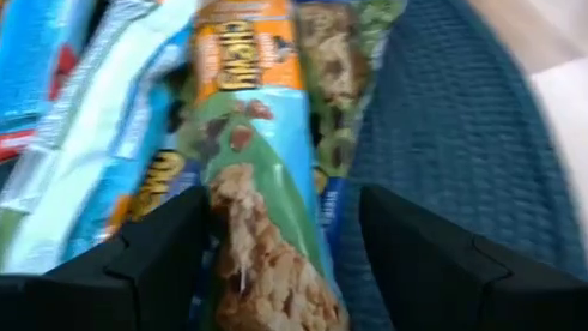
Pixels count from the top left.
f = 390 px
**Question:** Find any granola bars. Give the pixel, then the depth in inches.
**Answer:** x=259, y=157, 3.9 inches

